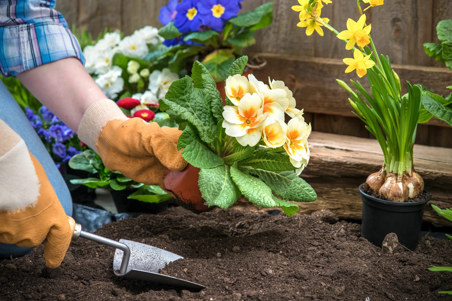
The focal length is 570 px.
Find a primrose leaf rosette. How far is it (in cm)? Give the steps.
Pixel: (242, 138)
Endpoints: (185, 77), (303, 201)
Size in pixels = sqrt((303 - 185)^2 + (201 - 77)^2) = 171 px
Physical size ≈ 24.9 cm
Depth = focal length * physical size / size in pixels = 570 * 24.9 / 171 = 83.0 cm
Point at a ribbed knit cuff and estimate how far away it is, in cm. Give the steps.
Pixel: (98, 120)
Endpoints: (81, 140), (114, 101)
Size in pixels = sqrt((114 - 81)^2 + (140 - 101)^2) = 51 px
Physical size ≈ 8.3 cm
Depth = focal length * physical size / size in pixels = 570 * 8.3 / 51 = 92.8 cm
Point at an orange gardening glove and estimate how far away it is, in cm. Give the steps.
Pixel: (131, 143)
Endpoints: (83, 117), (181, 169)
Size in pixels = sqrt((181 - 83)^2 + (169 - 117)^2) = 111 px
Physical size ≈ 17.7 cm
Depth = focal length * physical size / size in pixels = 570 * 17.7 / 111 = 90.9 cm
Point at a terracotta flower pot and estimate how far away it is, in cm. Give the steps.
Pixel: (186, 188)
Endpoints: (168, 169), (202, 211)
Size in pixels = sqrt((202 - 168)^2 + (211 - 169)^2) = 54 px
Physical size ≈ 8.3 cm
Depth = focal length * physical size / size in pixels = 570 * 8.3 / 54 = 87.6 cm
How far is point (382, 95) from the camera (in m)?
0.872
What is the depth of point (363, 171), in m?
1.050
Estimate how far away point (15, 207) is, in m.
0.746
